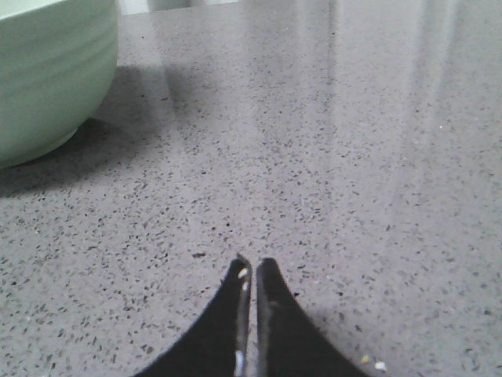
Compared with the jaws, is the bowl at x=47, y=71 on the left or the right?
Left.

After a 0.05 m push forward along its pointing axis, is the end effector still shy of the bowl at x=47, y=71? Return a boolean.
True

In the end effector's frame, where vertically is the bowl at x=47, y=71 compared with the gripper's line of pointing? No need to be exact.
Up: 0.05 m.

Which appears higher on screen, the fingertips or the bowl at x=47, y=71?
The bowl at x=47, y=71.

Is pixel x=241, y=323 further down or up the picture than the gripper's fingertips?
Down.

